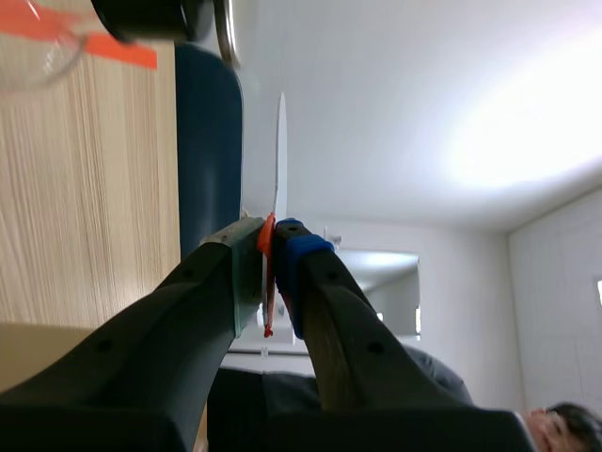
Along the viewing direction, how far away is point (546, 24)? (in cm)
110.9
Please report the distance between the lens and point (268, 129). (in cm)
176.9
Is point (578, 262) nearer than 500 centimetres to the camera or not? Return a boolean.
True
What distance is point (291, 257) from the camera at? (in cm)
10.3
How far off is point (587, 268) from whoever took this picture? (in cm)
207.9
